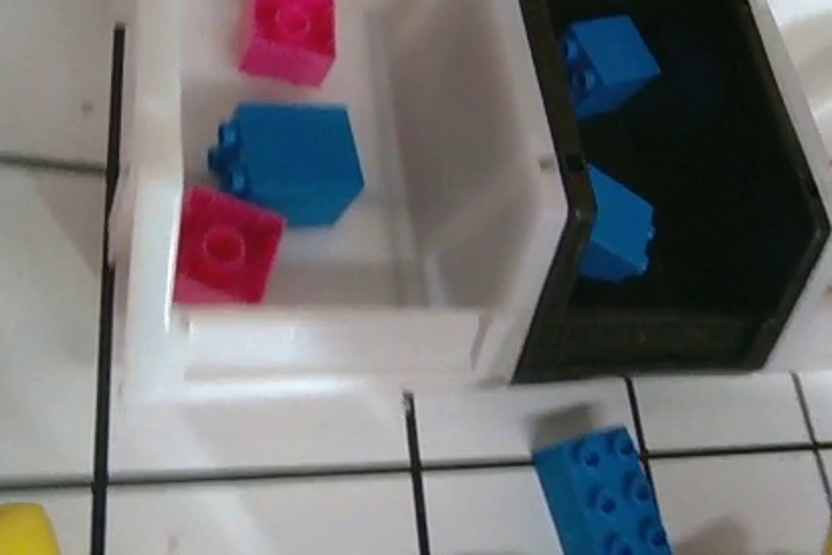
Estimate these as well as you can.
Q: With a dark bar growing down from the image's top, would the pink lego at 289,21 stay uncovered longer than the blue brick at 598,491?
A: no
Q: If the pink lego at 289,21 tows the blue brick at 598,491 behind it, which way is the pair heading in the image, left or right?
A: left
Q: To drag the pink lego at 289,21 toward the centre of the photo, which way should it be pulled, right or left?
A: right
Q: Where would the blue brick at 598,491 land, top or bottom, once the image is given a quarter-turn clockwise?
A: bottom
Q: With y pointing up, when moving the mouse from the pink lego at 289,21 to the blue brick at 598,491, is the vertical offset positive or negative?
A: negative
